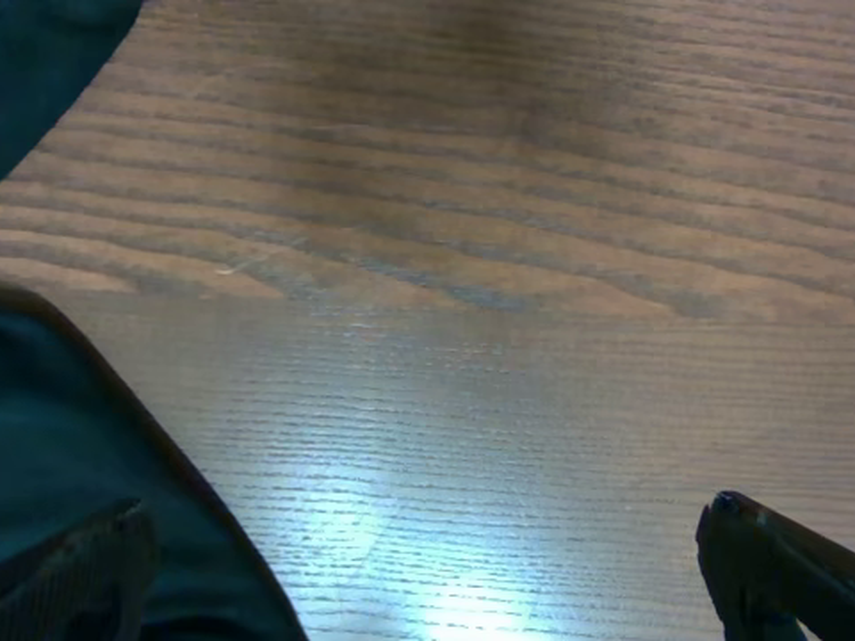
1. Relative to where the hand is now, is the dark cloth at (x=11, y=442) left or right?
Left
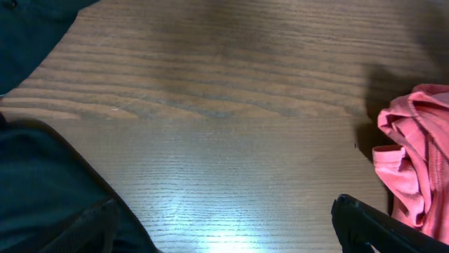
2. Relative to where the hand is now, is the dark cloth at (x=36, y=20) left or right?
Left
